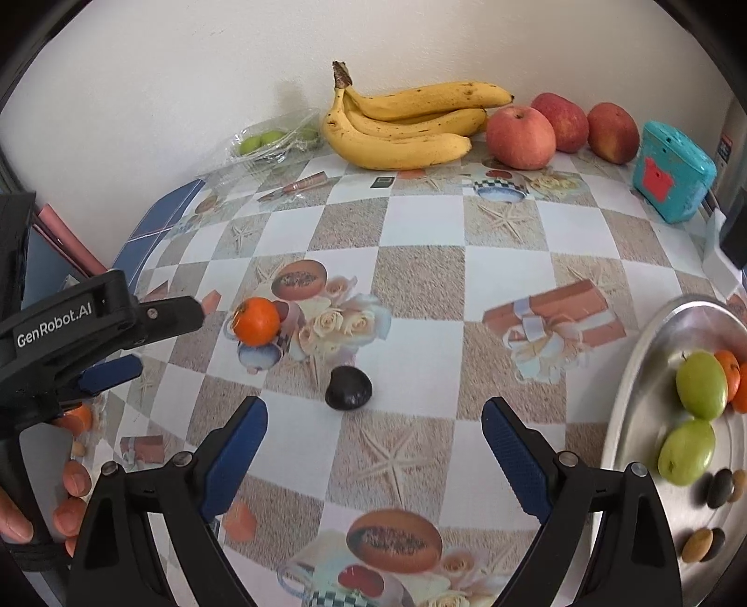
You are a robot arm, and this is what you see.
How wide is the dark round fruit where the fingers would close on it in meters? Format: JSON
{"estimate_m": 0.026}
